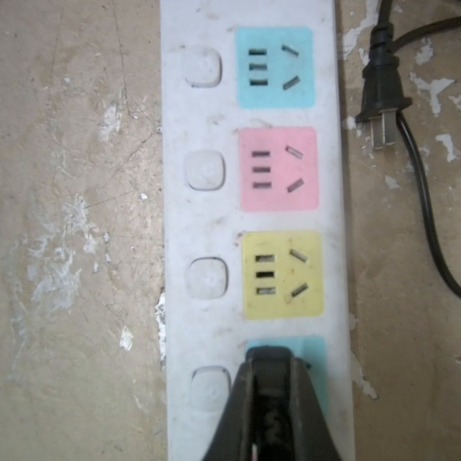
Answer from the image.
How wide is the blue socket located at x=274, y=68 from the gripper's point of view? about 3.5 centimeters
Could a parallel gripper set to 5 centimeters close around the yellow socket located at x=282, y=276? yes
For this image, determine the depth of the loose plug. about 12.1 centimeters
